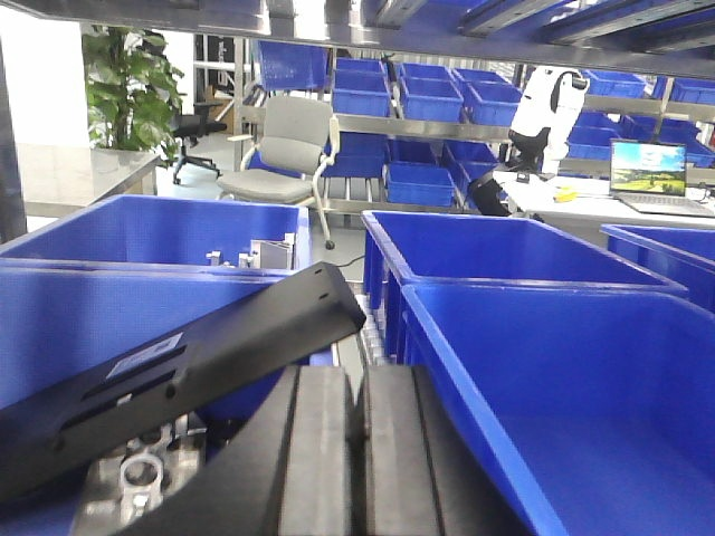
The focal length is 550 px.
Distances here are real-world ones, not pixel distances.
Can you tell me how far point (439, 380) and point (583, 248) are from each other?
1.672 feet

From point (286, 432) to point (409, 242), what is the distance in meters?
0.94

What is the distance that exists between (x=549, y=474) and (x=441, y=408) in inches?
22.06

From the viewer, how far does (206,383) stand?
1.401 ft

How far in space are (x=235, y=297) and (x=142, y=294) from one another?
98 mm

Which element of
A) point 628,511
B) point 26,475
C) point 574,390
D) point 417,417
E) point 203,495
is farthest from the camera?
point 574,390

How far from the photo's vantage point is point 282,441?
0.298 feet

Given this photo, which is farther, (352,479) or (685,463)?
(685,463)

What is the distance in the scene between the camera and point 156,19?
79.1cm

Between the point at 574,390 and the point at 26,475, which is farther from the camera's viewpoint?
the point at 574,390

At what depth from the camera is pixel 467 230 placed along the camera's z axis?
3.379ft

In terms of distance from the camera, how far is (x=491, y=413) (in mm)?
395

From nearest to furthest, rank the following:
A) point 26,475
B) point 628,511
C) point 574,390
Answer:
point 26,475
point 628,511
point 574,390

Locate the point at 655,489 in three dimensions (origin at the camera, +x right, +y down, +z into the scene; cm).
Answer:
(31.7, 25.3, 56.7)

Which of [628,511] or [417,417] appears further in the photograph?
[628,511]

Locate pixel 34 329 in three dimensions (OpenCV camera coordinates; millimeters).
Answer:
(-315, 89, 565)

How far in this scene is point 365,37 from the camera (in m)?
0.86

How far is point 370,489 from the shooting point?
81 millimetres

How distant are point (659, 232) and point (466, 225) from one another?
1.205 ft

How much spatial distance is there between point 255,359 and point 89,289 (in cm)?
23.6

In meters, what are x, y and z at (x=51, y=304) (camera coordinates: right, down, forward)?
(-0.297, 0.063, 0.565)

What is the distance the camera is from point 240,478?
0.266 ft

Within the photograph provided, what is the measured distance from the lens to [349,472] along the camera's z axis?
8.5 cm
